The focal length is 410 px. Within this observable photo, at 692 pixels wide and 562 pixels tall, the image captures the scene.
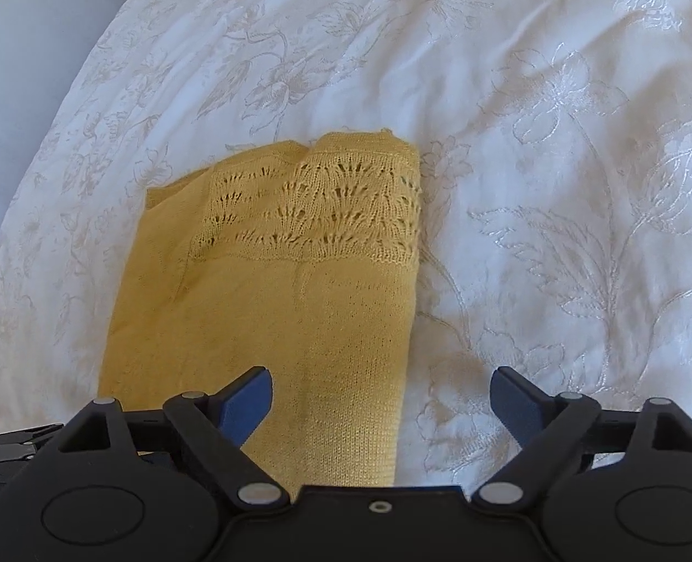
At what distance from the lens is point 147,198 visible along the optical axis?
0.300 m

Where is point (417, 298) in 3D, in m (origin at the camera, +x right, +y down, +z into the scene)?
(0.031, 0.008, 0.177)

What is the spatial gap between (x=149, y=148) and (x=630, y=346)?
40.7 cm

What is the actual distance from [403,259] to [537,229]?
61 mm

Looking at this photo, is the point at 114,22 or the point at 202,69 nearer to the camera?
the point at 202,69

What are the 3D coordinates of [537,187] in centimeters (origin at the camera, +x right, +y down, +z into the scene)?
(8.5, -4.2, 16.5)

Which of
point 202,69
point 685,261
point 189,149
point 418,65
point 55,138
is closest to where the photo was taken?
point 685,261

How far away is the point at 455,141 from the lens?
194mm

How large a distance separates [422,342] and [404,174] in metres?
0.084

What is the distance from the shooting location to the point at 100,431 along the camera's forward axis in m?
0.079

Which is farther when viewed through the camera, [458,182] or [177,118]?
[177,118]

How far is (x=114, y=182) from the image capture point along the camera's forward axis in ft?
1.232

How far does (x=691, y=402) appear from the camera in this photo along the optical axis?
0.351 feet

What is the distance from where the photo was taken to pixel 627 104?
150mm

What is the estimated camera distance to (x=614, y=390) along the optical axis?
12.5 cm

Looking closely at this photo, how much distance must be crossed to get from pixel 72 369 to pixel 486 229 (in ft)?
1.207

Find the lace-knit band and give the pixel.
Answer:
(318,205)

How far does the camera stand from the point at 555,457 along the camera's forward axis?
0.062 metres
